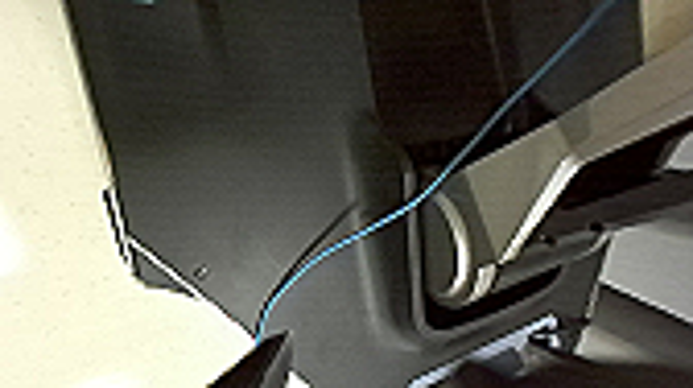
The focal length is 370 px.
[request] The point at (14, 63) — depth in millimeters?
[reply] around 463 mm
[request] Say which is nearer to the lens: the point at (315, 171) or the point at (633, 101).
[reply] the point at (633, 101)
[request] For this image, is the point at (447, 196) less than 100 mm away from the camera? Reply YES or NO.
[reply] NO
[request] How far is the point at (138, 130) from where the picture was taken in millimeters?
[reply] around 283 mm
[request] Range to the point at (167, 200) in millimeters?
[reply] around 292 mm
